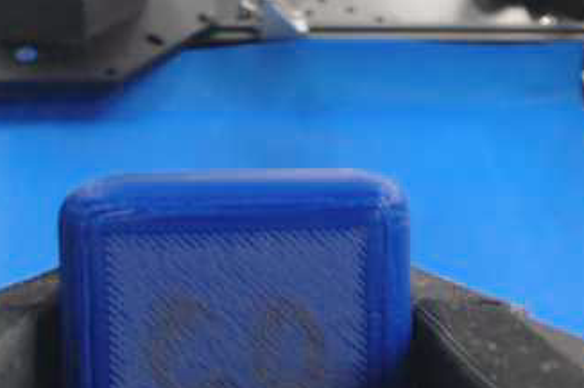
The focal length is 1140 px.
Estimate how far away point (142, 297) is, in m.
0.14
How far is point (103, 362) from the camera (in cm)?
13.7
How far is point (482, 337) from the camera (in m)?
0.12
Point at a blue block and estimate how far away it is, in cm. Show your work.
Pixel: (235, 303)
Edges: (66, 344), (408, 335)
Apparent size = sqrt((408 - 66)^2 + (344 - 335)^2) = 342 px
Physical size: about 4.1 cm
Depth = focal length * physical size / apparent size = 1140 * 4.1 / 342 = 13.7 cm
